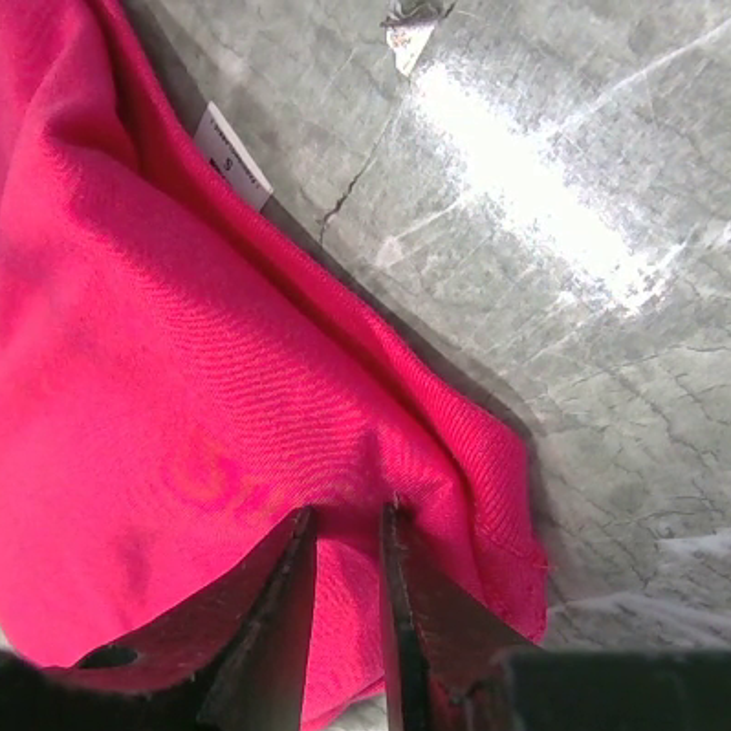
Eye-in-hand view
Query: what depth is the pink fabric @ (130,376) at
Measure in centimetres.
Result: approx. 17.2 cm
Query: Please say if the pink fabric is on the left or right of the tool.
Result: left
